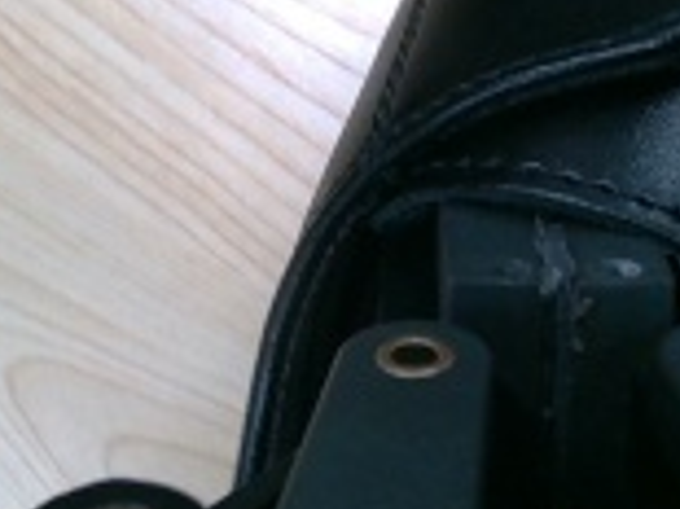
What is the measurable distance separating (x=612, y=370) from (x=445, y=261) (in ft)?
0.056

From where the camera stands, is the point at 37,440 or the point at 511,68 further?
the point at 37,440

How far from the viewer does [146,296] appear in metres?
0.206

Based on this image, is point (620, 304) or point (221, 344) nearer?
point (620, 304)

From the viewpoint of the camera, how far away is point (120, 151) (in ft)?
0.703

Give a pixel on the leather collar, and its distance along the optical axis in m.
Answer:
(655, 129), 0.085 m

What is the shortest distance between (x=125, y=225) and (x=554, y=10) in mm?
139

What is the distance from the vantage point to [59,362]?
8.32 inches

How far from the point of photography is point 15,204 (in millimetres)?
222

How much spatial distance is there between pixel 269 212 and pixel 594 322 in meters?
0.125

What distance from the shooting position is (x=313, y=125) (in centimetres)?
19.9

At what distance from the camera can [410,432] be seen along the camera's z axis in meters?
0.066

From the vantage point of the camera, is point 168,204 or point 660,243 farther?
point 168,204

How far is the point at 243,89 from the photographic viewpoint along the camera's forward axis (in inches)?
8.11

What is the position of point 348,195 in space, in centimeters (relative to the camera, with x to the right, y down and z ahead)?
(0.1, -0.6, 9.6)

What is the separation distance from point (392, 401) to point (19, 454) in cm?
16.1

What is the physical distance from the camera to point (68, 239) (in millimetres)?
215

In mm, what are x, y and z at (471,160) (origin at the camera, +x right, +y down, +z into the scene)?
(13, -9, 90)
